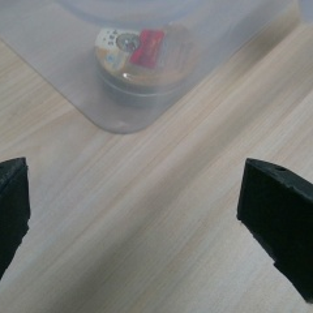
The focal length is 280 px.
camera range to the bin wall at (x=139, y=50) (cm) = 19.3
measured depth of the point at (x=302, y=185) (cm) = 8.3
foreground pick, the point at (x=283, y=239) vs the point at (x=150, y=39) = point at (x=283, y=239)
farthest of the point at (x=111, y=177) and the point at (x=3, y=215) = point at (x=111, y=177)
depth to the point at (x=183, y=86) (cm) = 21.6
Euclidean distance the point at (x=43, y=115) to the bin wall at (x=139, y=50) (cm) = 8.1
